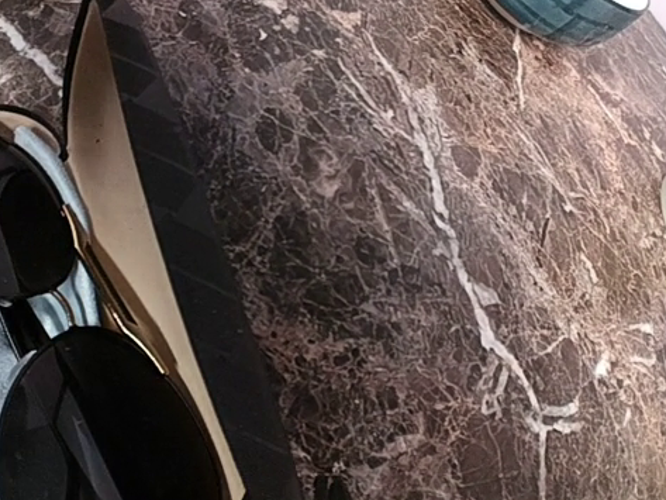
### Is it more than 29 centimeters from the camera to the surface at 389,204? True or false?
False

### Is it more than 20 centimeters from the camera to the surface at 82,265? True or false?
False

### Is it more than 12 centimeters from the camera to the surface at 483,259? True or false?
True

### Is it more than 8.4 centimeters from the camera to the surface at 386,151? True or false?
True

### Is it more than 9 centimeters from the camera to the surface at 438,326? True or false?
True

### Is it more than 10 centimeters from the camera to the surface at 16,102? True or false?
True

